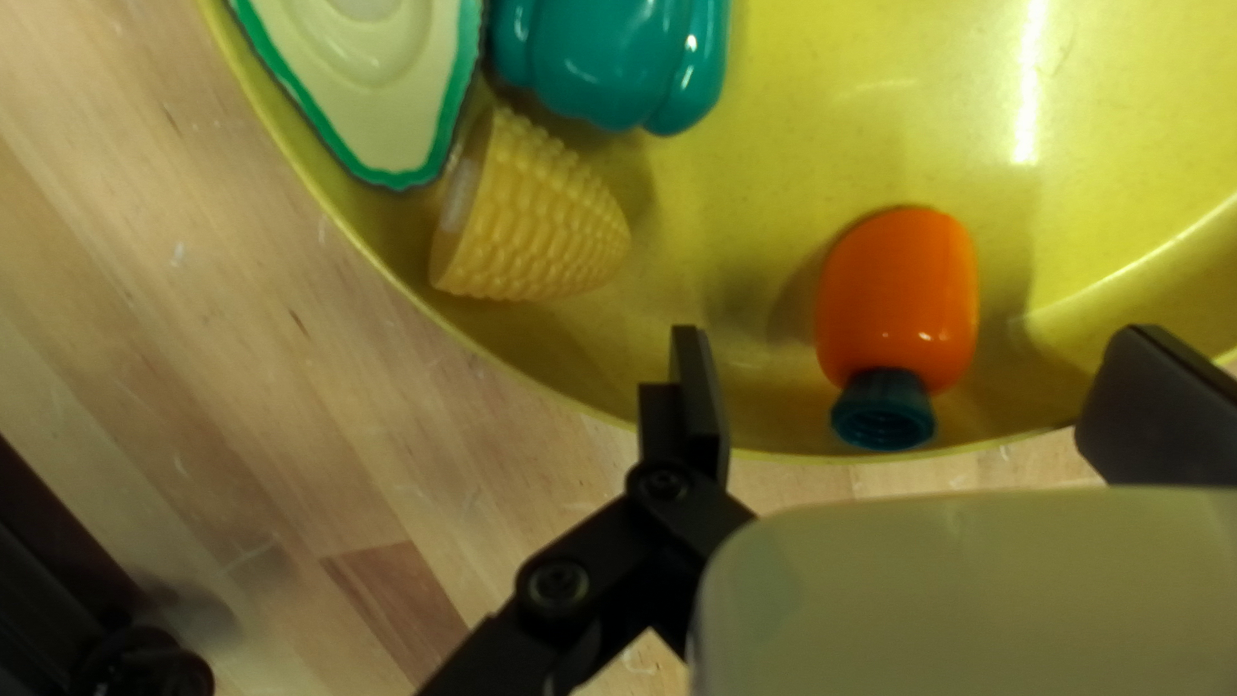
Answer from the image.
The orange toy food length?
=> about 54mm
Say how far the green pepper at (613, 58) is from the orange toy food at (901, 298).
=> about 77mm
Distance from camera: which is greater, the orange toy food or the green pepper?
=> the orange toy food
